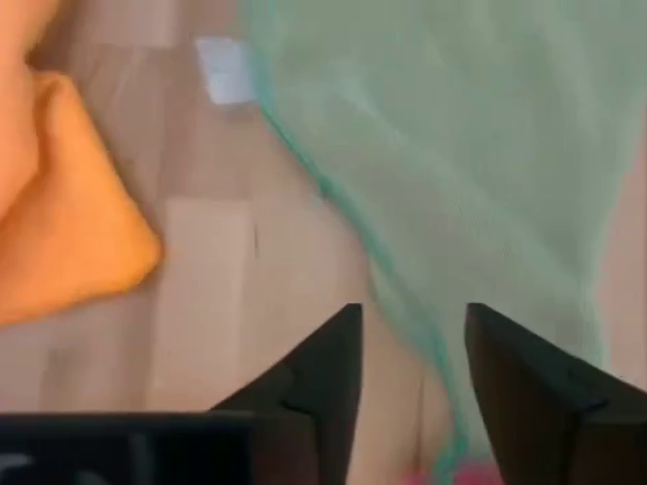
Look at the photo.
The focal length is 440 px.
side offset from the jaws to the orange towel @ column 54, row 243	16.5 centimeters to the left
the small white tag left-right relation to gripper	left
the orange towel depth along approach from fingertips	9.6 centimeters
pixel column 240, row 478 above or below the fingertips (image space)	below
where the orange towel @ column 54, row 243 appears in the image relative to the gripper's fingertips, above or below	above
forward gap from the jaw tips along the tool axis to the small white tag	15.3 centimeters
